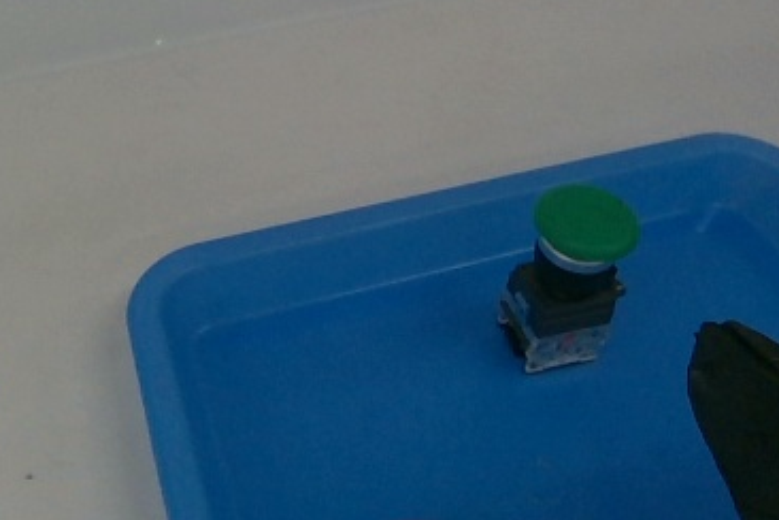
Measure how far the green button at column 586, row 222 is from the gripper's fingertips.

235 mm

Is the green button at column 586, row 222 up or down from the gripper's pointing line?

down

